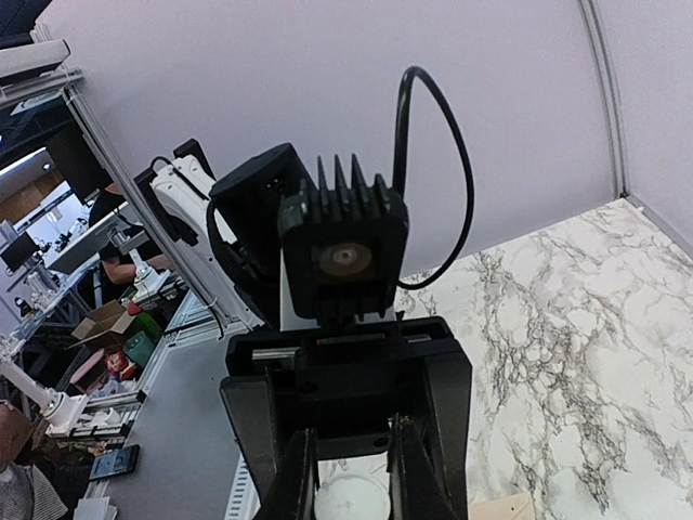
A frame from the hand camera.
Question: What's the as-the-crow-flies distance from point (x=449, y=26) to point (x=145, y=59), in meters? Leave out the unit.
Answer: 0.580

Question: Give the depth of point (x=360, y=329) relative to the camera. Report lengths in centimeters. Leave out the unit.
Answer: 16.2

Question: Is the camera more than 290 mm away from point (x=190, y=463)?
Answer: yes

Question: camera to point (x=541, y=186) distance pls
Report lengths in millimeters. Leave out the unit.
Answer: 708

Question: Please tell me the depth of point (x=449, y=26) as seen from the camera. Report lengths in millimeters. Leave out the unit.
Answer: 557

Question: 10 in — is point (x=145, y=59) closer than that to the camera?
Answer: no

